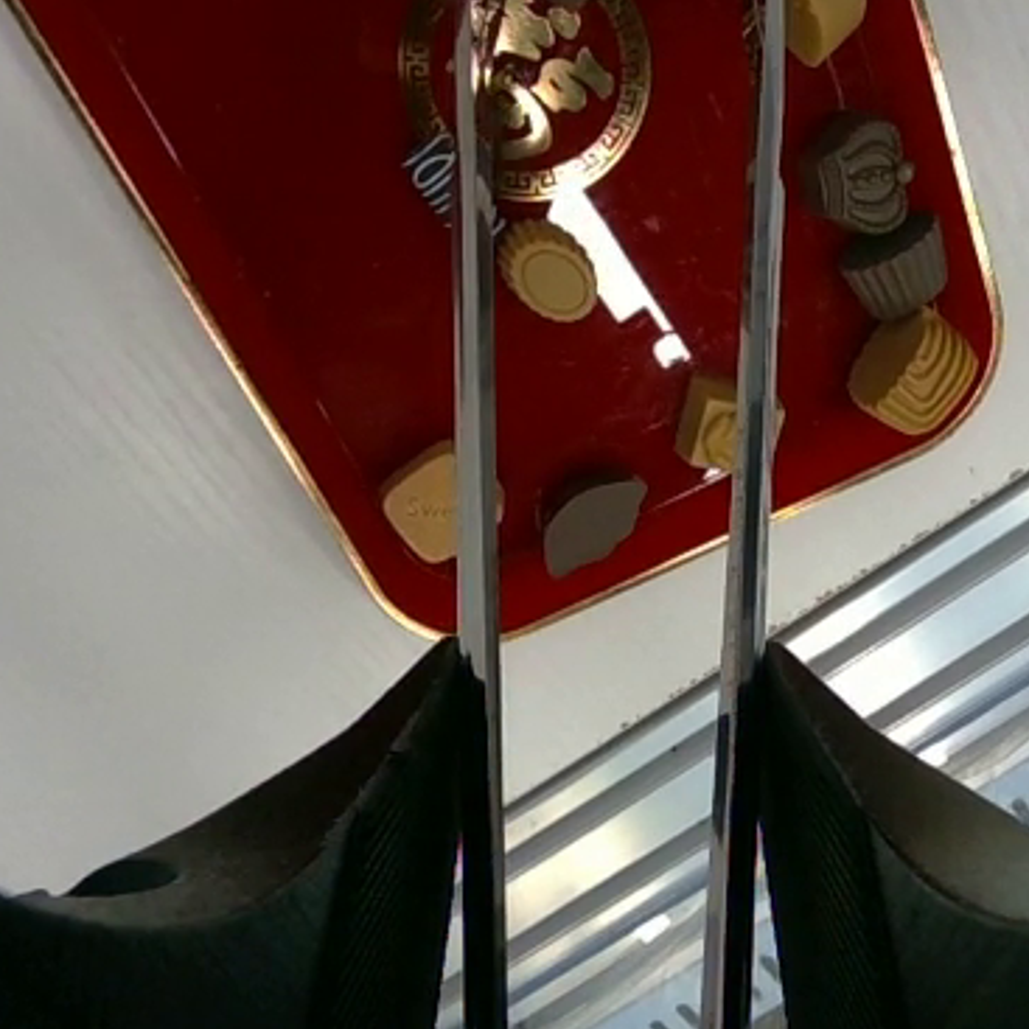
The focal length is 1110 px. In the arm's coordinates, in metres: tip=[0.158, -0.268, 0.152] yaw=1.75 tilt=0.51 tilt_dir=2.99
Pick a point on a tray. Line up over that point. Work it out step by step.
Tray: at (267, 110)
Where the gripper would land: (514, 401)
Gap right in the picture ≈ -0.051 m
Gap up in the picture ≈ 0.068 m
Picture right, in the arm's axes = (cos(yaw), sin(yaw)) = (cos(1.75), sin(1.75)) = (-0.178, 0.984)
Picture up, in the arm's axes = (-sin(yaw), cos(yaw)) = (-0.984, -0.178)
Move = gap right × picture right + gap up × picture up = -0.051 × (-0.178, 0.984) + 0.068 × (-0.984, -0.178) = (-0.058, -0.062) m
Target = tip + move = (0.158, -0.268) + (-0.058, -0.062) = (0.100, -0.330) m
Distance to move = √((-0.058)² + (-0.062)²) = 0.085 m
Lined up already (within 0.02 m)? 0.085 ≥ 0.02, so no
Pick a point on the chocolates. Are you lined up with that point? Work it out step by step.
Chocolates: at (909, 371)
Where the gripper would land: (514, 401)
Gap right in the picture ≈ 0.091 m
Gap up in the picture ≈ 0.011 m
Picture right, in the arm's axes = (cos(yaw), sin(yaw)) = (cos(1.75), sin(1.75)) = (-0.178, 0.984)
Picture up, in the arm's axes = (-sin(yaw), cos(yaw)) = (-0.984, -0.178)
Move = gap right × picture right + gap up × picture up = 0.091 × (-0.178, 0.984) + 0.011 × (-0.984, -0.178) = (-0.027, 0.088) m
Target = tip + move = (0.158, -0.268) + (-0.027, 0.088) = (0.131, -0.180) m
Distance to move = √((-0.027)² + 0.088²) = 0.092 m
Lined up (within 0.02 m)? 0.092 ≥ 0.02, so no
